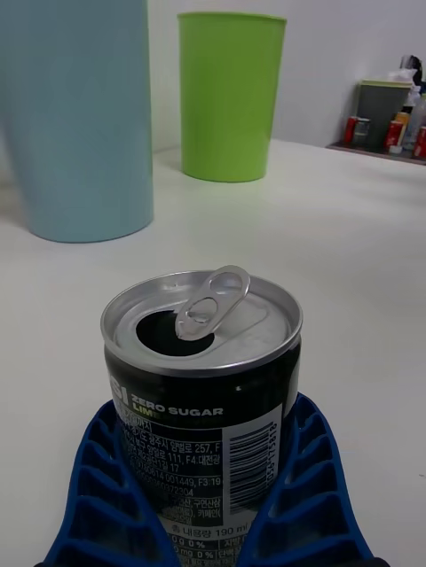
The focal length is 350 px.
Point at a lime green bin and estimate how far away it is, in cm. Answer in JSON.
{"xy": [228, 77], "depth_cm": 48.9}
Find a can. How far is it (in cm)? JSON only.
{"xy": [351, 122], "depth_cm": 146.4}
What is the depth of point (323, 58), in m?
1.12
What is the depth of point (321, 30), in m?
1.04
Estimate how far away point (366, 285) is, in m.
0.32
